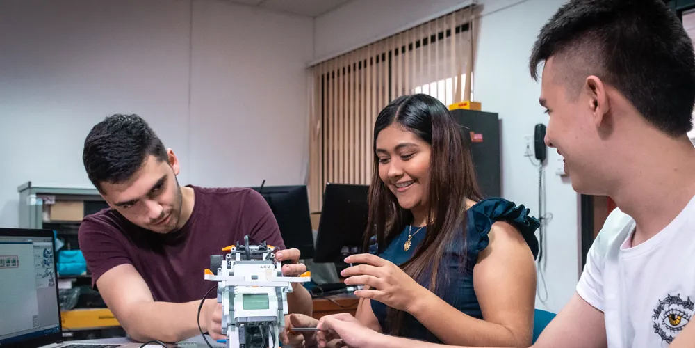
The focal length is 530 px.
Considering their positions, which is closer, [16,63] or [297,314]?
[297,314]

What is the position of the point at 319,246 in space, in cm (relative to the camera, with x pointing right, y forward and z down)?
(-14, 263, 36)

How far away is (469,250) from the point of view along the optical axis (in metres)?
1.43

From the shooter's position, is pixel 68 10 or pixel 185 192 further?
pixel 68 10

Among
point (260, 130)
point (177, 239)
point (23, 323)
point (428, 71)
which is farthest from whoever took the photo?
point (260, 130)

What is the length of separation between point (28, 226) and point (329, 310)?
2.68 meters

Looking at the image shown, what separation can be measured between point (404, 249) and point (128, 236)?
0.97 m

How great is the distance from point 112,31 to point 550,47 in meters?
4.85

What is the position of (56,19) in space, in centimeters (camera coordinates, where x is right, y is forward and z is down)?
(-259, 472, -137)

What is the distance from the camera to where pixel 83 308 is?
12.2ft

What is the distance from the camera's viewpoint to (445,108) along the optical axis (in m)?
1.64

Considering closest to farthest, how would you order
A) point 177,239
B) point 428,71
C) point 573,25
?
1. point 573,25
2. point 177,239
3. point 428,71

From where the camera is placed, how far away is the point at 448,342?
4.33 ft

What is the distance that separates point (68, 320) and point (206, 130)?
90.9 inches

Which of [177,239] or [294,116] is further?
[294,116]

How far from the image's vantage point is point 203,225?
1.95 meters

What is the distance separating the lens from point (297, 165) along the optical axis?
5922mm

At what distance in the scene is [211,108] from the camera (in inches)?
214

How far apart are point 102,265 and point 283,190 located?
104cm

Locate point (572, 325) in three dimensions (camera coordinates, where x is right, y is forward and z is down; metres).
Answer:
(0.49, 1.15, 0.33)

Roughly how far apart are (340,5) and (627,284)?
16.8ft

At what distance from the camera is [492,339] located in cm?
129

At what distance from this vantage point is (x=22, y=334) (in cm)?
137
